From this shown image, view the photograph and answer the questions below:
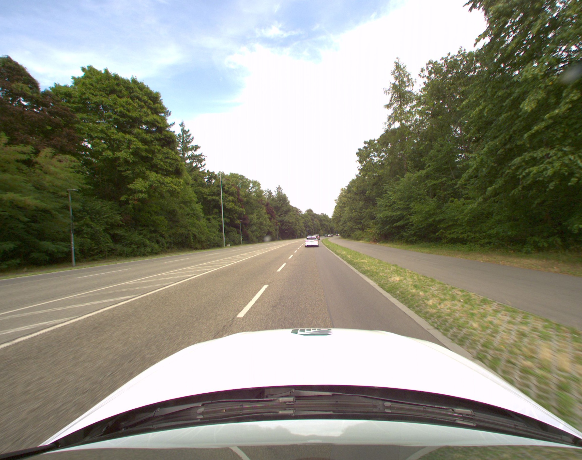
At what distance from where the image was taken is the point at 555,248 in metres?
9.58

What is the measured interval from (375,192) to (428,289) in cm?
3752

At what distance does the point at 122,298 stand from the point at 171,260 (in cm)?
1278

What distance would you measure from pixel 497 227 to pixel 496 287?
8.45 metres

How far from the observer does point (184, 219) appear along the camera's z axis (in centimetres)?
3556

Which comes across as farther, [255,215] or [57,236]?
[255,215]

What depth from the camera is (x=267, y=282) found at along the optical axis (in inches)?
319

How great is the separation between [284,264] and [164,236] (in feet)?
76.2

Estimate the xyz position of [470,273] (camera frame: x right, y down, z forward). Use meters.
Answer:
(6.08, 1.45, 7.88)

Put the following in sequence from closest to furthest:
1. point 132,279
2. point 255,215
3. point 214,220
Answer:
point 132,279, point 214,220, point 255,215

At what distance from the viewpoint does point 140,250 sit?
84.8 feet

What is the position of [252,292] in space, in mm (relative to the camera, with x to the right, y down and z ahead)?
(-1010, 1680, 6715)

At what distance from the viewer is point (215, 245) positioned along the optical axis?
1667 inches

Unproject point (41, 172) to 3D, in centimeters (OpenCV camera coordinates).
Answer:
(-1751, -397, 1878)

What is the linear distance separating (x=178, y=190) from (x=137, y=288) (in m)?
20.0

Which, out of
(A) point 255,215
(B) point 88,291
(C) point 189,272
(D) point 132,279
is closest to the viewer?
(B) point 88,291

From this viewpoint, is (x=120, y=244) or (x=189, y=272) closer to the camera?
(x=189, y=272)

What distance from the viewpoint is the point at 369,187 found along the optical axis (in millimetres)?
41925

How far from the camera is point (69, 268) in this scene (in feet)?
51.4

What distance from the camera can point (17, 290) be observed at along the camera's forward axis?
870 centimetres

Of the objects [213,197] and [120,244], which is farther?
[213,197]

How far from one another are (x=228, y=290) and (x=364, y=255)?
1103 cm

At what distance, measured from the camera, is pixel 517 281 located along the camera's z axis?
20.9 feet
